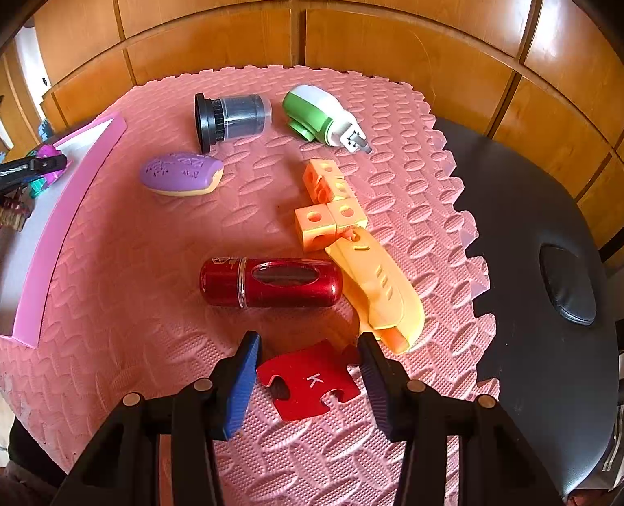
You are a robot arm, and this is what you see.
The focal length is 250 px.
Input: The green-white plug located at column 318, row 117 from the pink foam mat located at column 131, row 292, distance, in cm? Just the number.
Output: 18.4
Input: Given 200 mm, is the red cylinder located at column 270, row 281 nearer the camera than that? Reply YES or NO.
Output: YES.
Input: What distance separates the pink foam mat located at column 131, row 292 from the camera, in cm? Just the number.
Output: 13.1
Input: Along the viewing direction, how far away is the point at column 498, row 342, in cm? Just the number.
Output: 12.6
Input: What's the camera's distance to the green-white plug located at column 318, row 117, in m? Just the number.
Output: 0.175
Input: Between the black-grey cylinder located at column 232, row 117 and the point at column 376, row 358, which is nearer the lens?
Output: point at column 376, row 358
